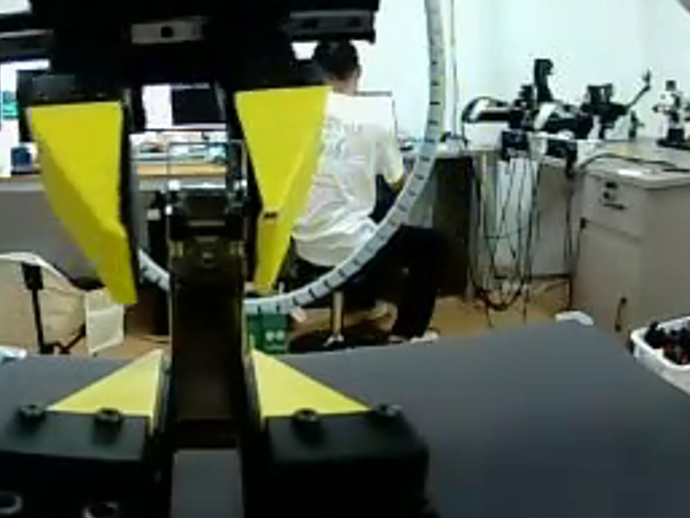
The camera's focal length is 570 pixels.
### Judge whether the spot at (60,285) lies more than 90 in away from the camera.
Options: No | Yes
No

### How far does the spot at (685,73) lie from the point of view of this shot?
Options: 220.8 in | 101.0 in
101.0 in

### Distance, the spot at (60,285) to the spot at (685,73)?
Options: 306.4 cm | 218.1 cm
306.4 cm

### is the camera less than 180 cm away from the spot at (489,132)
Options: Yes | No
No

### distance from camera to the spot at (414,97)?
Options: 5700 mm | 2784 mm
2784 mm

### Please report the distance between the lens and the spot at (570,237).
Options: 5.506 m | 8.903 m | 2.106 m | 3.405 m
2.106 m

